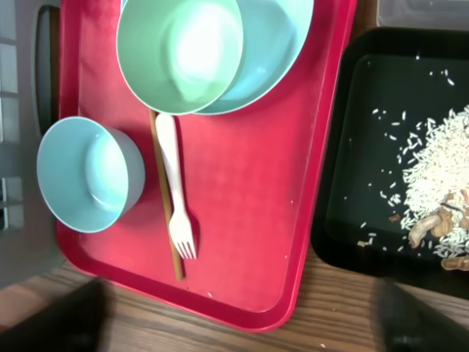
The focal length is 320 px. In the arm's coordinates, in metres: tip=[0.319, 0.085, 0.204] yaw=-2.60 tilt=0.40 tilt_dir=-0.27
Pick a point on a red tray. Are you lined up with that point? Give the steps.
Red tray: at (251, 152)
Where the gripper would land: (306, 183)
Error right in the picture ≈ -0.053 m
Error up in the picture ≈ 0.028 m
Picture right, in the arm's axes = (cos(yaw), sin(yaw)) = (cos(-2.60), sin(-2.60)) = (-0.857, -0.516)
Picture up, in the arm's axes = (-sin(yaw), cos(yaw)) = (0.516, -0.857)
Move = error right × picture right + error up × picture up = -0.053 × (-0.857, -0.516) + 0.028 × (0.516, -0.857) = (0.060, 0.003) m
Target = tip + move = (0.319, 0.085) + (0.060, 0.003) = (0.379, 0.088) m
Length of the move = √(0.060² + 0.003²) = 0.060 m
Lined up (within 0.02 m)? 0.060 ≥ 0.02, so no
